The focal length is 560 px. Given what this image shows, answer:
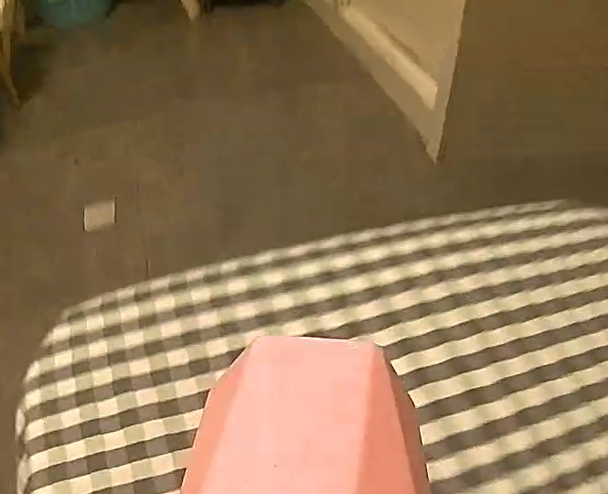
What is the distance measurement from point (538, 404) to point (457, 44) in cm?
92.8

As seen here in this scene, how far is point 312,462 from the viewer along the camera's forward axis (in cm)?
9.6

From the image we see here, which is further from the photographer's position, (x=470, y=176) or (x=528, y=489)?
(x=470, y=176)

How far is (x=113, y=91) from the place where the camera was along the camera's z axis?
153.0cm

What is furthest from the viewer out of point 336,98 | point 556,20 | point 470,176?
point 336,98

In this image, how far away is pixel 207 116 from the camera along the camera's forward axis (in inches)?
54.84

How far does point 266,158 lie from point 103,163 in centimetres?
38.3

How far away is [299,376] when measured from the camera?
0.364 feet

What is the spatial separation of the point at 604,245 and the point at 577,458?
6.36 inches

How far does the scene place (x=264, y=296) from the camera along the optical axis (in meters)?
0.298

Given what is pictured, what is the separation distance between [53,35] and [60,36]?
0.136ft

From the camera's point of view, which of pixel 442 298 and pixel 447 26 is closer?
pixel 442 298

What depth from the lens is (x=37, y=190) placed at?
121.0 centimetres

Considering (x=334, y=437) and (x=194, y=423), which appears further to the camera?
(x=194, y=423)

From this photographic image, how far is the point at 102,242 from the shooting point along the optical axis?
1.070 meters

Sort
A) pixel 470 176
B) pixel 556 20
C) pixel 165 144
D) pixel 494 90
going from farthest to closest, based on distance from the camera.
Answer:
1. pixel 165 144
2. pixel 470 176
3. pixel 494 90
4. pixel 556 20

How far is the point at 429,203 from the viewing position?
114.4 cm

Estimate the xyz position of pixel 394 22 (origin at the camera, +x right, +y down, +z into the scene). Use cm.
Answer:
(23.2, -60.6, 140.0)

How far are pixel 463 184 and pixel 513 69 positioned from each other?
28.0 cm

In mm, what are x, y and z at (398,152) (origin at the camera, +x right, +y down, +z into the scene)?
(212, -223, 1275)

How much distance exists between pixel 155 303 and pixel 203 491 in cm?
21.2

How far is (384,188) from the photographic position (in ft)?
3.854

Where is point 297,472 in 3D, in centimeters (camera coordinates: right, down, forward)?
(-0.1, 4.0, 9.4)
